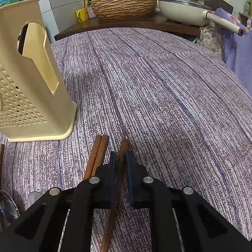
The surface at (81, 143) or the surface at (74, 55): which one is farther away from the camera?
Answer: the surface at (74, 55)
Range to the surface at (84, 46)?
Answer: about 310 mm
What's the distance to the surface at (37, 174) from the camera position?
Answer: about 123 mm
Given the surface at (88, 207) and the surface at (201, 120), return the one farther from the camera.
Answer: the surface at (201, 120)
what is distance of the surface at (136, 228) to the camera
Answer: about 91 mm
If you measured straight from the surface at (136, 228) to the surface at (88, 207) with a ruler, what would you get?
Answer: about 67 mm
If you measured straight from the surface at (201, 120) to the surface at (81, 143) with a ruler, what would you get?
Answer: about 150 mm
